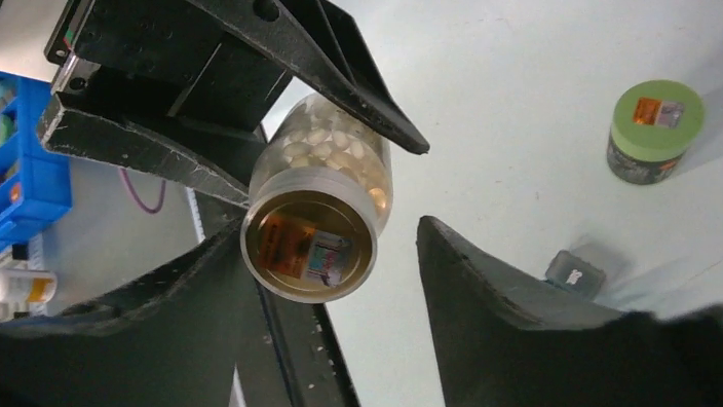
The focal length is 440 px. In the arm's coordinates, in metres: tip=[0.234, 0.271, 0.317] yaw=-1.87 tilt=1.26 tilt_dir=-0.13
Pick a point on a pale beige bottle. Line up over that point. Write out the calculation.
Pale beige bottle: pixel (319, 185)
Going straight down, the gripper lands at: (335, 223)
Error right in the image ≈ 0.011 m (measured in the arm's xy plane; from this camera angle, the point appears left of the landing spot)
Error up in the image ≈ 0.003 m
Image right, in the arm's axes = (cos(yaw), sin(yaw)) = (cos(-1.87), sin(-1.87)) = (-0.295, -0.956)
Image up, in the arm's axes = (-sin(yaw), cos(yaw)) = (0.956, -0.295)
Move = error right × image right + error up × image up = 0.011 × (-0.295, -0.956) + 0.003 × (0.956, -0.295) = (0.000, -0.011) m
Goal = tip + move = (0.234, 0.271) + (0.000, -0.011) = (0.234, 0.260) m
Length of the move = √(0.000² + (-0.011)²) = 0.011 m
Lined up to begin with (within 0.02 m)? 0.011 < 0.02, so yes
